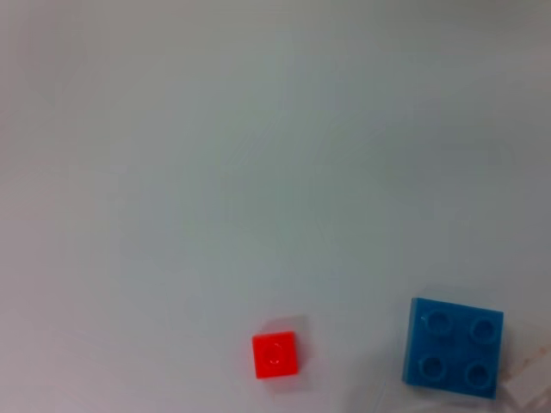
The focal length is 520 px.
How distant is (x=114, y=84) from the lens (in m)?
0.224

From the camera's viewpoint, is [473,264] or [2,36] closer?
[473,264]

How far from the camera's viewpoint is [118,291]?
20.8cm

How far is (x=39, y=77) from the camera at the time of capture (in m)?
0.227

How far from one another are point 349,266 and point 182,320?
0.068 metres

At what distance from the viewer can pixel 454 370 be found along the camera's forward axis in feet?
0.599

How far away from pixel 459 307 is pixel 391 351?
1.18 inches

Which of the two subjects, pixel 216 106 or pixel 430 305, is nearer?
pixel 430 305

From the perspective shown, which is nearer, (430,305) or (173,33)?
(430,305)

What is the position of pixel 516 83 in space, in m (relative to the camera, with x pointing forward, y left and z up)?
(0.213, -0.095, 0.051)

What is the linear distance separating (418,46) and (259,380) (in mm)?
149

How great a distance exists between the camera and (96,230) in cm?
21.3

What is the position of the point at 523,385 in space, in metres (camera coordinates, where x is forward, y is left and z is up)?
(0.191, -0.088, -0.064)

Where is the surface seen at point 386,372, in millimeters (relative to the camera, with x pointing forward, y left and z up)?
(195, -39, -61)

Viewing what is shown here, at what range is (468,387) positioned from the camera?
18.2cm

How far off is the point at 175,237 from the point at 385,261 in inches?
3.30

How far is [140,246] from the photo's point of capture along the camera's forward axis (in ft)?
0.690

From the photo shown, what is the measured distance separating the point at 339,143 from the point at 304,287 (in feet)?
0.198

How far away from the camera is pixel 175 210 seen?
0.212 meters

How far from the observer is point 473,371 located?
0.183m

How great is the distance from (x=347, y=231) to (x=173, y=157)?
7.8 centimetres
